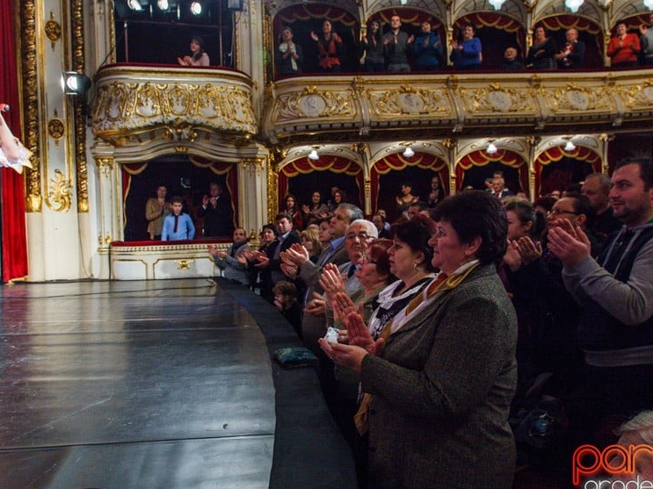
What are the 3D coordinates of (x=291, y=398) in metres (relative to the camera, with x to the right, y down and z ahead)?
(-0.14, 0.62, 2.21)

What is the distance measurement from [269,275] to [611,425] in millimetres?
4030

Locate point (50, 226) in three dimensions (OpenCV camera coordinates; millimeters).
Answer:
(-4716, -316, 9167)

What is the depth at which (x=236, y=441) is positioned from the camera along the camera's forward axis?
194cm

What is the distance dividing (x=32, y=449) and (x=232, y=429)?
0.70m

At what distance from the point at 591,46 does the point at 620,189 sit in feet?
43.6

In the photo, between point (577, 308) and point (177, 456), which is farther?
point (577, 308)

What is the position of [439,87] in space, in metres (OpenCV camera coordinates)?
(2.20, -3.06, 10.79)

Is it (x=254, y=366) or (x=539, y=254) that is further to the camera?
(x=254, y=366)

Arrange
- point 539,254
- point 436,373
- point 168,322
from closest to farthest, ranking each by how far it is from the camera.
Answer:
1. point 436,373
2. point 539,254
3. point 168,322

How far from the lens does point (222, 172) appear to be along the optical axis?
1014 cm

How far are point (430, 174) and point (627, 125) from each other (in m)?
4.08

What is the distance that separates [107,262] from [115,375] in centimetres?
715

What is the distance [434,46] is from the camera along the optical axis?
11099 mm

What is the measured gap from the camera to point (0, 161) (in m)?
3.45

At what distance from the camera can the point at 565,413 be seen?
2013mm

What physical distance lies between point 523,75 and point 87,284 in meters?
8.99

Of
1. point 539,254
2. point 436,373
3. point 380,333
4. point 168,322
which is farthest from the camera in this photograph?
point 168,322

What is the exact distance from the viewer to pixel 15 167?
11.7 feet

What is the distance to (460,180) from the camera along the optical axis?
37.9 feet

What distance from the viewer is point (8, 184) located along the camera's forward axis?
8.75m

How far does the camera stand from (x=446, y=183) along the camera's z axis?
458 inches

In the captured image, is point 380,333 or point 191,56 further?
point 191,56
